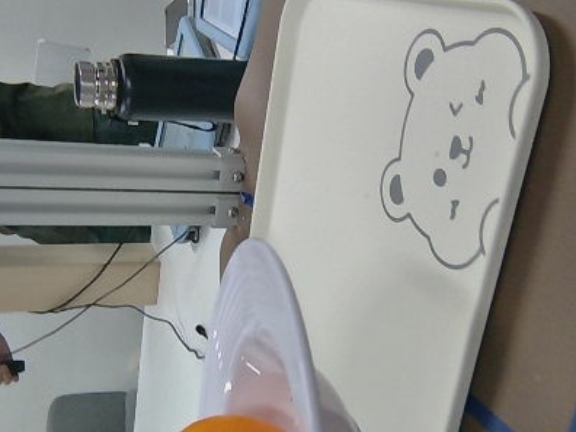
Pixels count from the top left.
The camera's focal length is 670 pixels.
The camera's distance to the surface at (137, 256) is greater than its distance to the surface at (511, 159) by 99.8 centimetres.
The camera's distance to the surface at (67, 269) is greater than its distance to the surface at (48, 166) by 70.7 centimetres.
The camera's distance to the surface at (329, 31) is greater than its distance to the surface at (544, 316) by 16.9 centimetres.
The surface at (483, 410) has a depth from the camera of 32.1 centimetres.
